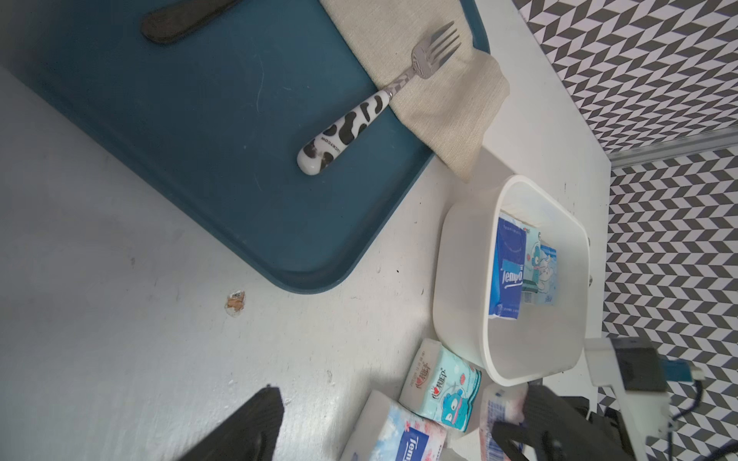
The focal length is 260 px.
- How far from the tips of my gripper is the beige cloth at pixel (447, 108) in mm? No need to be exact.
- About 212 mm.
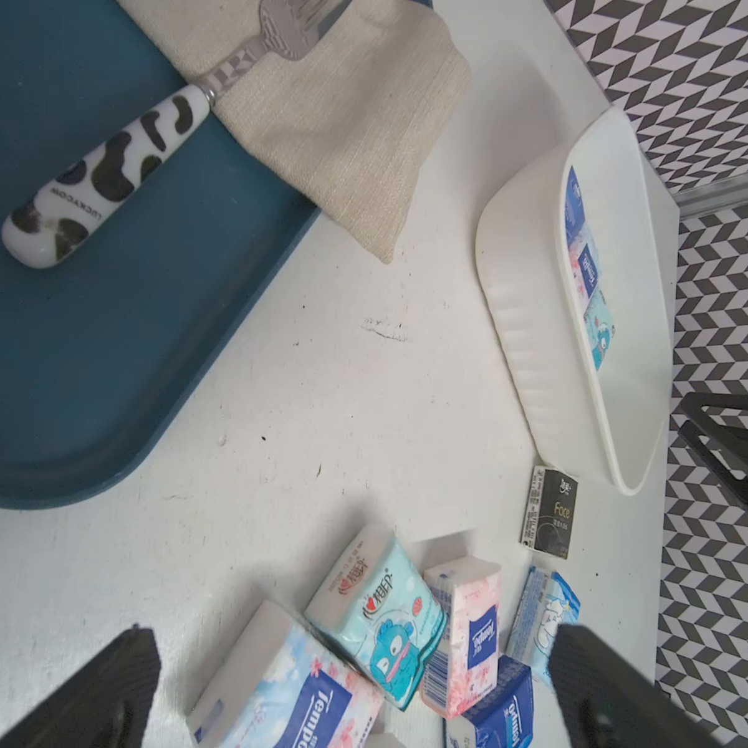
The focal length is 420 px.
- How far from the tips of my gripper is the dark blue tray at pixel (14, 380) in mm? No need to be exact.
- About 116 mm.
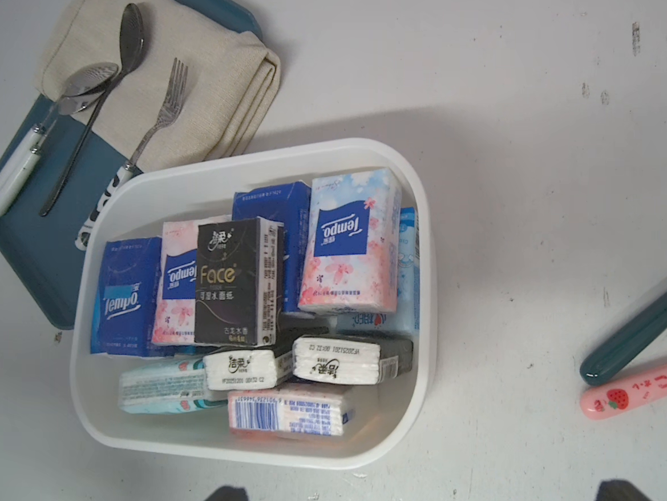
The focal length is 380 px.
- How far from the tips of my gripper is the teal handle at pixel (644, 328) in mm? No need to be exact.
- About 180 mm.
